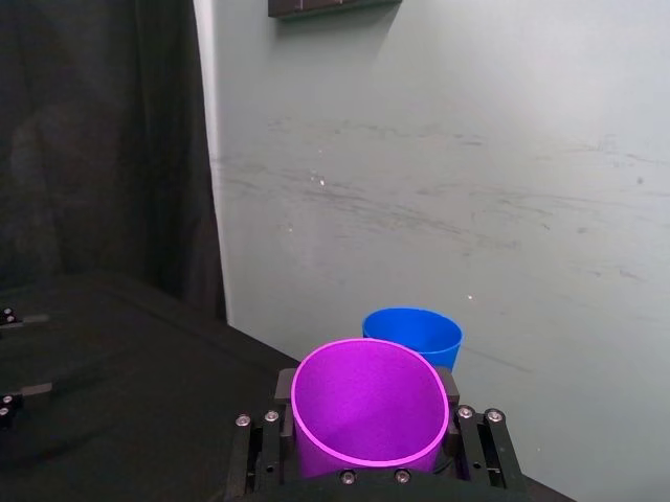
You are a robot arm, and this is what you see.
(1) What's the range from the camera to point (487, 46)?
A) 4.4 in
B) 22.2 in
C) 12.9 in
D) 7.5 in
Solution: B
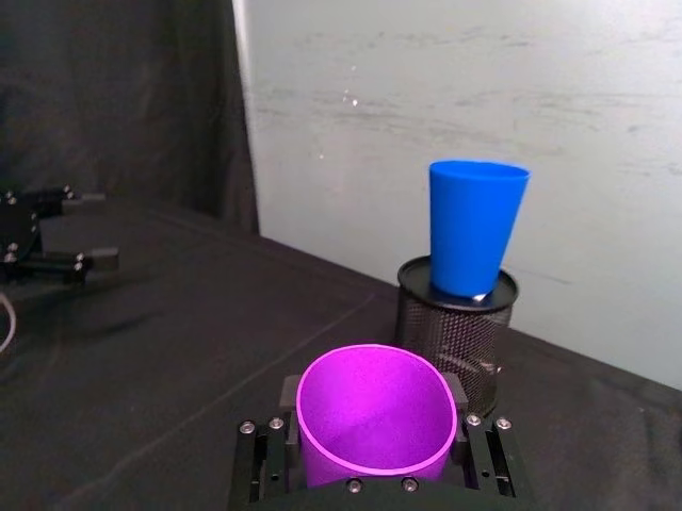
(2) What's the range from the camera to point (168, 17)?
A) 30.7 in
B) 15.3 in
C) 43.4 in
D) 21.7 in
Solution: A
